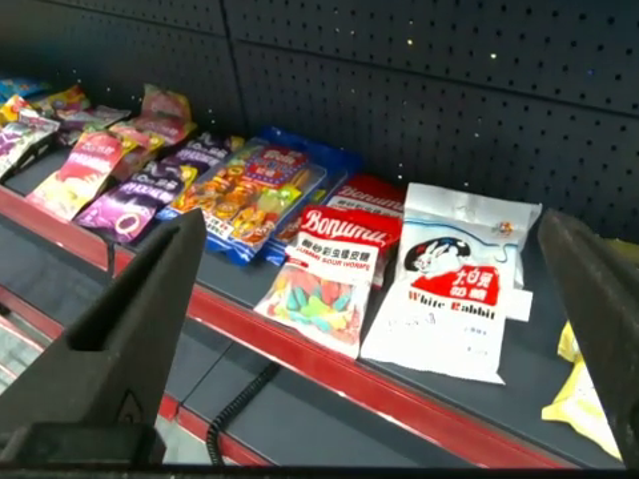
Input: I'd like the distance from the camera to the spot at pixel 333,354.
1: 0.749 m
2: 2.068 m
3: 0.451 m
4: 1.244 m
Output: 3
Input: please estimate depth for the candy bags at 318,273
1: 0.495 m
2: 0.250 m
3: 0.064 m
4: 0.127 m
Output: 1
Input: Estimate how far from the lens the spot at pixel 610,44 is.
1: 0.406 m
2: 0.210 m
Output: 1
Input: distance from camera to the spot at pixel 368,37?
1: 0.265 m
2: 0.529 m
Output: 2
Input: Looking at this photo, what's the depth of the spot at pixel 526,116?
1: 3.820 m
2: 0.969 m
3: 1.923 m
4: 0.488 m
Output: 4
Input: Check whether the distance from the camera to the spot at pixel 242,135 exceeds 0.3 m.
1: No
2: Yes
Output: 2
